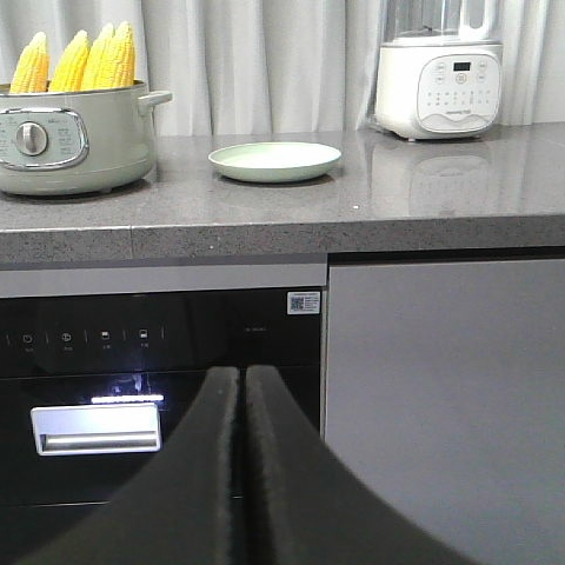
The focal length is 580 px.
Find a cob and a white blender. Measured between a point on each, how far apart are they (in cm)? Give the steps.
Cob: pixel (30, 77), depth: about 85.3 cm
White blender: pixel (440, 50), depth: about 101.2 cm
Offset in the image plane: about 65.7 cm
Depth offset = 101.2 - 85.3 = 15.9 cm
Straight-line distance = sqrt(offset in the image plane^2 + depth offset^2) = sqrt(65.7^2 + 15.9^2) = 67.6 cm
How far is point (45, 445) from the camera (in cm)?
79.4
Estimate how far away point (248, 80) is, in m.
1.22
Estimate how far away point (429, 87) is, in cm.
102.8
